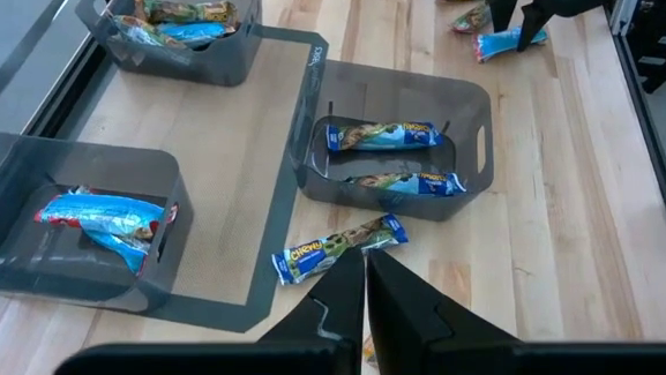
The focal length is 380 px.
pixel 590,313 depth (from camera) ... 37 centimetres
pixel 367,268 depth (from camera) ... 9 centimetres
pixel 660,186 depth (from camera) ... 44 centimetres
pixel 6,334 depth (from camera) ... 33 centimetres
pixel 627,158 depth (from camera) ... 46 centimetres
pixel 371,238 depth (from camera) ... 37 centimetres
